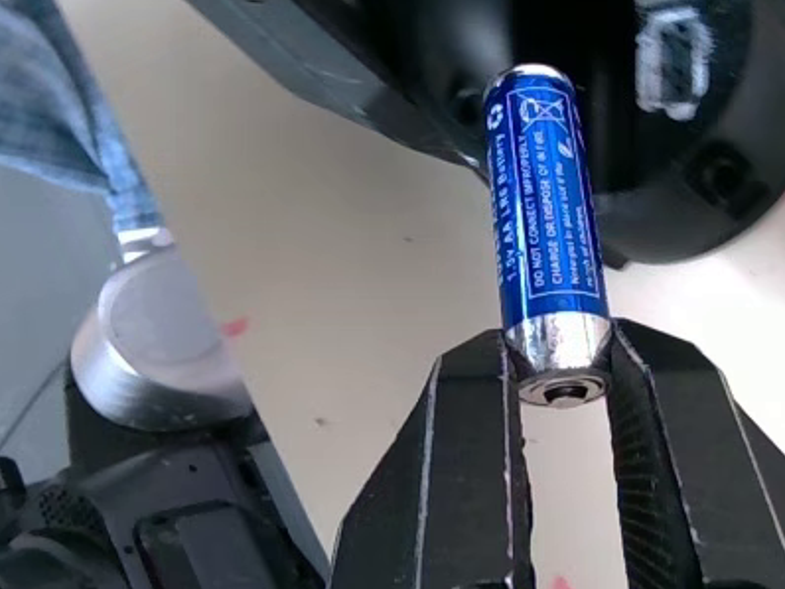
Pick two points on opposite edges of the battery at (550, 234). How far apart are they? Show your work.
Actual size ≈ 1.3 cm
Edges: (496, 242), (596, 229)
Apparent size = √((596 − 496)² + (242 − 229)²) = 101 px
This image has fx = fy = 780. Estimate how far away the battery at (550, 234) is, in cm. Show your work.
Depth = focal length × actual size / apparent size = 780 × 1.3 / 101 = 10.0 cm
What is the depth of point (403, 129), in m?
0.138
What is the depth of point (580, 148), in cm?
11.1
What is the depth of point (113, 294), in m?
0.351
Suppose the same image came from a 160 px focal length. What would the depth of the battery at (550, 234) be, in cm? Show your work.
Depth = focal length × actual size / apparent size = 160 × 1.3 / 101 = 2.1 cm
